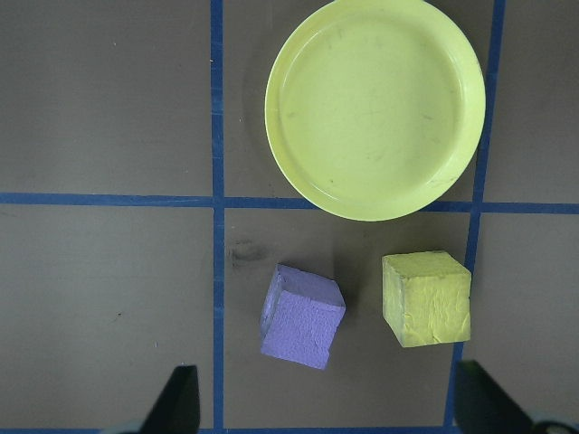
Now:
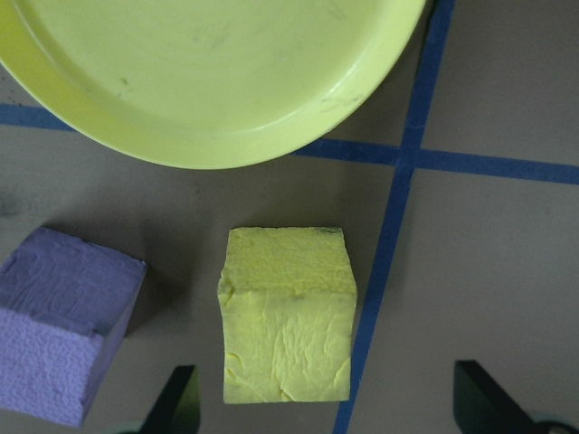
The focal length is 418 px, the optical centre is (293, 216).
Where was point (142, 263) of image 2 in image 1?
[333, 281]
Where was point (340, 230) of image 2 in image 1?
[444, 251]
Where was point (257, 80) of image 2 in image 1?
[398, 175]
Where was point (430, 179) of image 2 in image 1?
[490, 218]
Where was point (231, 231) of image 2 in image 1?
[383, 257]
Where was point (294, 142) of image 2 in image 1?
[422, 203]
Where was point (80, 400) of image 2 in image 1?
[328, 349]
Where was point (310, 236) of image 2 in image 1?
[430, 255]
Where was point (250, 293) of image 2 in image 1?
[417, 277]
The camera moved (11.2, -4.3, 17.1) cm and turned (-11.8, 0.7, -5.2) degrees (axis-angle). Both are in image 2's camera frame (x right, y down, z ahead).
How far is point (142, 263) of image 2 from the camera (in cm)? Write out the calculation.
In image 1: (333, 281)
Lens distortion: small
Corrected for the turn = (333, 281) rotated by (11.8, -0.7, 5.2) degrees = (325, 198)
Disparity in x = 325 - 142 = 183 px
Pixels from centre = 325 - 293 = 32 px
Depth = (focal length * move right - pixels from centre * move ahead) / disparity = (418 * 11.2 - 32 * 17.1) / 183 = (4681.6 - 547.2) / 183 = 4134.4 / 183 = 22.6 cm
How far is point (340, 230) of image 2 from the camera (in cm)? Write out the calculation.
In image 1: (444, 251)
Lens distortion: small
Corrected for the turn = (444, 251) rotated by (11.8, -0.7, 5.2) degrees = (438, 178)
Disparity in x = 438 - 340 = 98 px
Pixels from centre = 438 - 293 = 145 px
Depth = (focal length * move right - pixels from centre * move ahead) / disparity = (418 * 11.2 - 145 * 17.1) / 98 = (4681.6 - 2479.5) / 98 = 2202.1 / 98 = 22.5 cm
